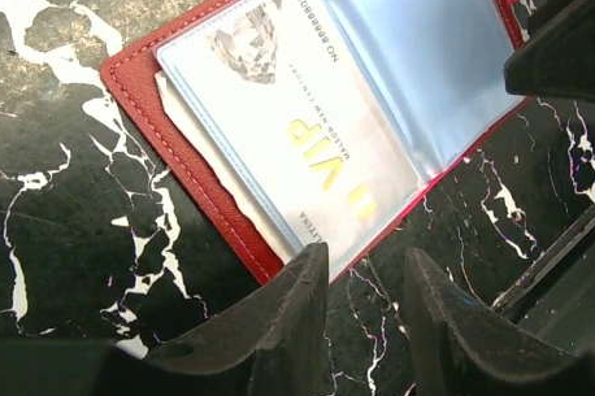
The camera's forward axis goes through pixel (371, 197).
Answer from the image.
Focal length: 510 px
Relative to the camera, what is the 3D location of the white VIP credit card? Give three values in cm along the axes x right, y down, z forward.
(-3.4, -4.0, 16.5)
